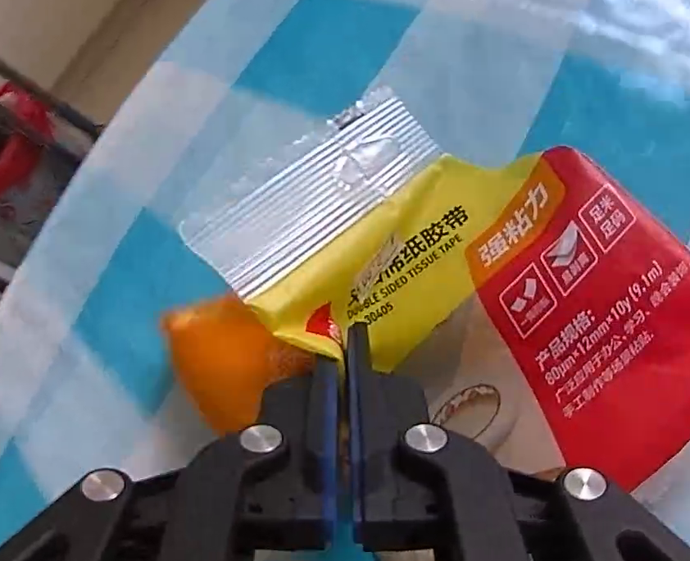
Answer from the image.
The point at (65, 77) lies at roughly 967 mm from the camera.
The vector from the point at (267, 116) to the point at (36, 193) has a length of 678 mm.
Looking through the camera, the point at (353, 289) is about 115 mm away.
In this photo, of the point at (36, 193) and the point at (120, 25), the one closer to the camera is the point at (36, 193).
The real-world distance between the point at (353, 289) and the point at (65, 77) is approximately 1163 mm.
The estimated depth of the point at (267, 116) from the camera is 165 mm.
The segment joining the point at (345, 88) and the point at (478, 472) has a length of 128 mm.
